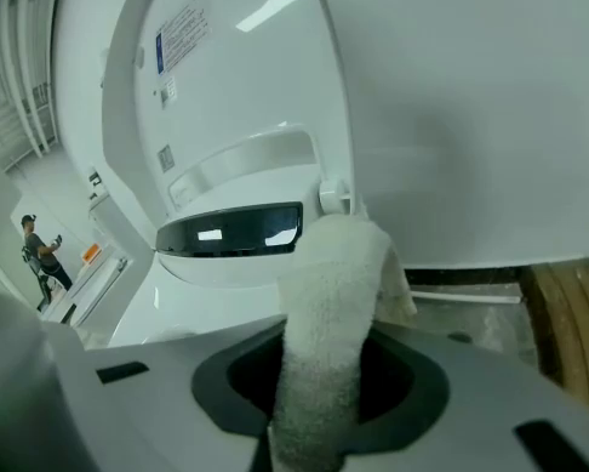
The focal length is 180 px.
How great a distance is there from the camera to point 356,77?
252 millimetres

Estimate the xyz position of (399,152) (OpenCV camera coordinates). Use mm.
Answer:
(207, -169, 308)

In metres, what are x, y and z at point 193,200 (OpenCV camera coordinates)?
(-0.177, -0.059, 0.301)

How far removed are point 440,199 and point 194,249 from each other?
0.467 metres

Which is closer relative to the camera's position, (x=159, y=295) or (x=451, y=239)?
(x=159, y=295)

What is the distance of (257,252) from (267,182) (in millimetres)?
85

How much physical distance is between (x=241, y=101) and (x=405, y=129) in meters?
0.291

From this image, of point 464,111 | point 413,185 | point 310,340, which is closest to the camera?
point 310,340

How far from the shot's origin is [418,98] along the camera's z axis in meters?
0.228

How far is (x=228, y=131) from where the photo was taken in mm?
204

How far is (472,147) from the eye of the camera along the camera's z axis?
22.9 cm

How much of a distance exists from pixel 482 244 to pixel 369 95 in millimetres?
467

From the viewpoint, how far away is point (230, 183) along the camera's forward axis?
0.830 feet

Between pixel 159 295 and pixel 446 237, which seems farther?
pixel 446 237

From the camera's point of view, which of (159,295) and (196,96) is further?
(159,295)

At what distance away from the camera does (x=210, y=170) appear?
26.7cm

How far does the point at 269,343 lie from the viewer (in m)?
0.074

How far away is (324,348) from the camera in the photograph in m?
0.065

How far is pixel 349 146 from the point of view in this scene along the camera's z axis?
0.113 meters

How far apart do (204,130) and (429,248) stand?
1.846 feet

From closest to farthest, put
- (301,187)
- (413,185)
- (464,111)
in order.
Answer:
(301,187) < (464,111) < (413,185)

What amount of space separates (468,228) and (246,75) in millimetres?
535

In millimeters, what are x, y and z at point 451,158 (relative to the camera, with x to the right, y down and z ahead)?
(304, -153, 263)
